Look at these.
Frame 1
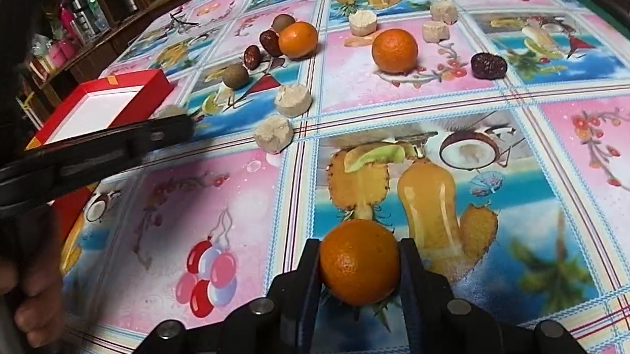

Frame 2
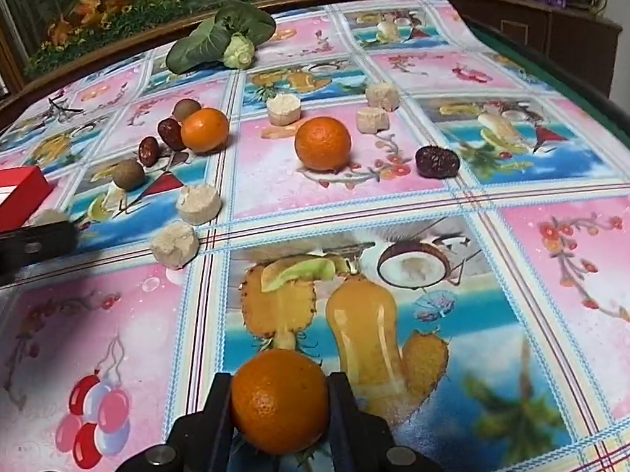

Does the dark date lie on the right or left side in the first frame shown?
right
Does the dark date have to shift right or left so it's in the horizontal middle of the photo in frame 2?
left
